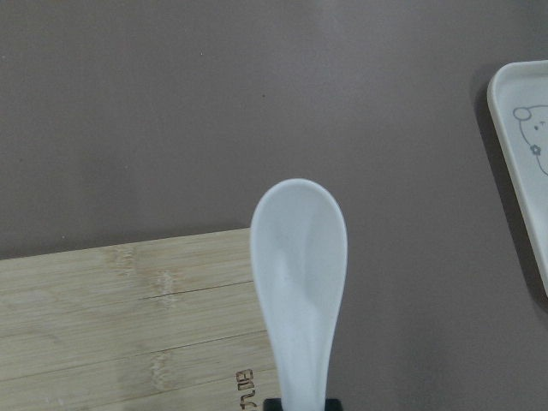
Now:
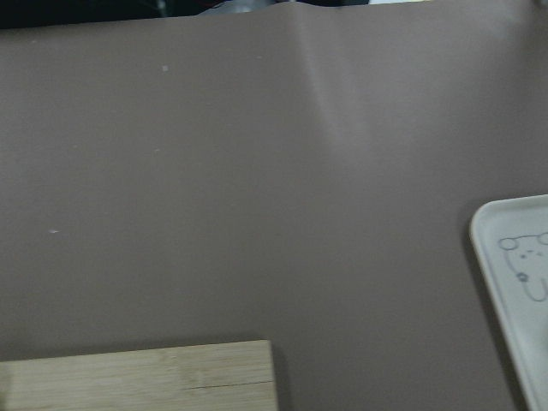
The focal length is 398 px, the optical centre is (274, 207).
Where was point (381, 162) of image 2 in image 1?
[382, 10]
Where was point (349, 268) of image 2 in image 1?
[351, 139]
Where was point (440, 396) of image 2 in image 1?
[458, 284]
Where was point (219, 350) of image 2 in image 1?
[192, 244]
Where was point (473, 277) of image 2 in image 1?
[487, 151]
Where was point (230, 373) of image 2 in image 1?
[210, 273]
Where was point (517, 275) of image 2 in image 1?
[531, 147]
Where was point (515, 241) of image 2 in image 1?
[529, 111]
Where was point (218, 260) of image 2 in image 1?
[178, 128]
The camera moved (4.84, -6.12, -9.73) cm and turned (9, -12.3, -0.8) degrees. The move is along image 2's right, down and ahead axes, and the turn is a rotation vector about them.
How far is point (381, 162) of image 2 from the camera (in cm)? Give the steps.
Match in image 1: (382, 10)
Lens distortion: small
Without the rotation = (382, 10) rotated by (-9, 12.3, 0.8) degrees = (473, 72)
Disparity in x = 473 − 381 = 92 px
Pixels from centre = 473 − 274 = 199 px
Depth = (focal length × move right − pixels from centre × move ahead) ÷ disparity = (398 × 4.84 − 199 × (-9.73)) ÷ 92 = (1926.32 − (-1936.27)) ÷ 92 = 3862.59 ÷ 92 = 42.0 cm
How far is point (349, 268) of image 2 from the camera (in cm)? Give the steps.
Match in image 1: (351, 139)
Lens distortion: small
Without the rotation = (351, 139) rotated by (-9, 12.3, 0.8) degrees = (444, 202)
Disparity in x = 444 − 349 = 95 px
Pixels from centre = 444 − 274 = 170 px
Depth = (focal length × move right − pixels from centre × move ahead) ÷ disparity = (398 × 4.84 − 170 × (-9.73)) ÷ 95 = (1926.32 − (-1654.1)) ÷ 95 = 3580.42 ÷ 95 = 37.7 cm
